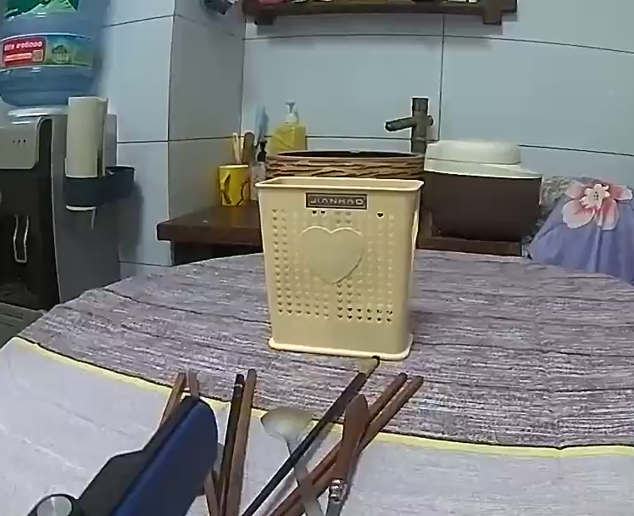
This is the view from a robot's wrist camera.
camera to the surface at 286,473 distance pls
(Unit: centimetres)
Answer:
30.1
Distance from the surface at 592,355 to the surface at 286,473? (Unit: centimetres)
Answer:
30.7
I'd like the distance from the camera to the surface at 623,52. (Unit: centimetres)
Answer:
117.3
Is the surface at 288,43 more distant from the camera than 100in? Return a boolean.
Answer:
false
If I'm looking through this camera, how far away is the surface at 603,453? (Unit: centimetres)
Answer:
28.4
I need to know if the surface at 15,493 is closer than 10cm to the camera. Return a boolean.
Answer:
false
